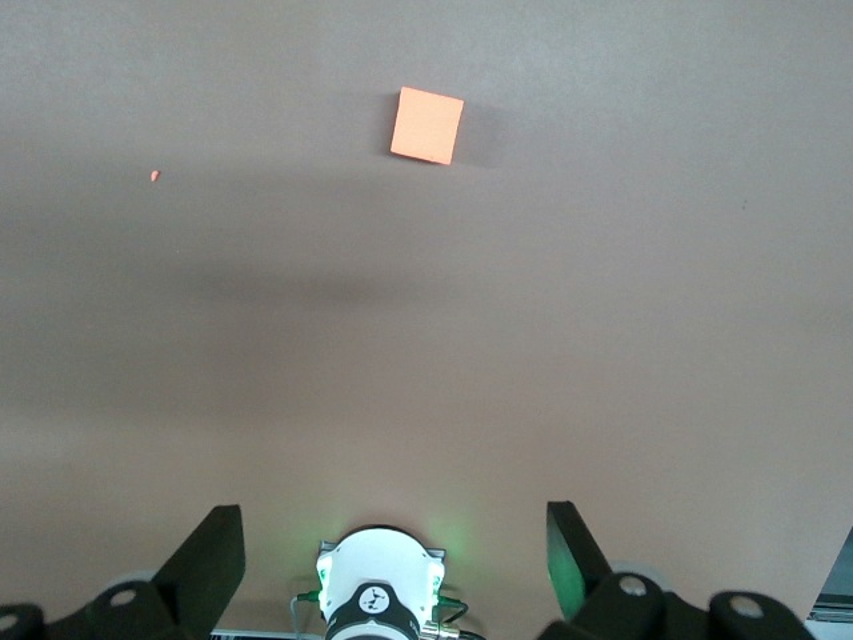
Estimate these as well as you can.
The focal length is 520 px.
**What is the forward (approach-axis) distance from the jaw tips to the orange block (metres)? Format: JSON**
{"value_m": 0.374}

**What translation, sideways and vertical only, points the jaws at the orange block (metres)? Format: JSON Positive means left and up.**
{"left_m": -0.013, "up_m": 0.221}

